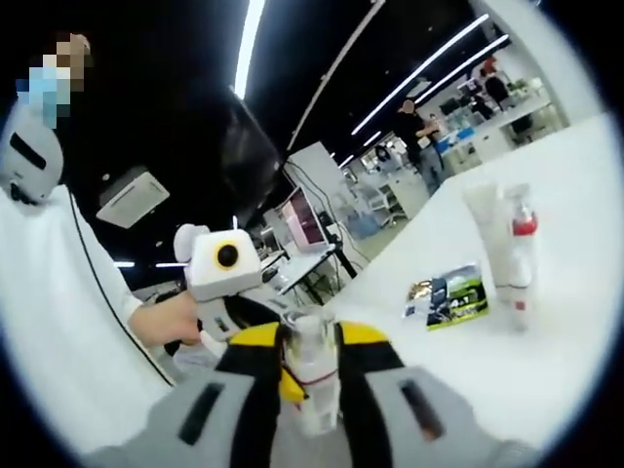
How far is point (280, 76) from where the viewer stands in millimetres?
2210

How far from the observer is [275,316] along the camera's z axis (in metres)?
0.171

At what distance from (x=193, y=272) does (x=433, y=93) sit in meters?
6.307

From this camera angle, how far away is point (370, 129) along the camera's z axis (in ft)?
15.870

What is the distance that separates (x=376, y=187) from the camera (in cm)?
329.7

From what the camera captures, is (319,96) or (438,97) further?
(438,97)

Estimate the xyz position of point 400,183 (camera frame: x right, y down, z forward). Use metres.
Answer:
(1.339, -0.729, 2.773)

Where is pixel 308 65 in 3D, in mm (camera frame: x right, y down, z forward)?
(-21, -2390, 2204)

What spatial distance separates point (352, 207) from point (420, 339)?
408.7cm

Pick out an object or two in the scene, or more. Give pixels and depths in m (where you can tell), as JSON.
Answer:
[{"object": "tube", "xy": [485, 239], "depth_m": 0.197}, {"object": "spray bottle", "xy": [522, 256]}, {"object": "sachets", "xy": [447, 292], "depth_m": 0.314}]

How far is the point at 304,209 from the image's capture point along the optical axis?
753 mm

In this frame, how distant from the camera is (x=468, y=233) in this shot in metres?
0.419

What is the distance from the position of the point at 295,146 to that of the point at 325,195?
1.473m

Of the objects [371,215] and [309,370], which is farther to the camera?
[371,215]

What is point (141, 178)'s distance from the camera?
1.769 meters

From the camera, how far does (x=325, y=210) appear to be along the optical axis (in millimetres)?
4783

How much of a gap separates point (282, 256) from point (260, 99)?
242.8cm

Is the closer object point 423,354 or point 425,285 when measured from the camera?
point 423,354
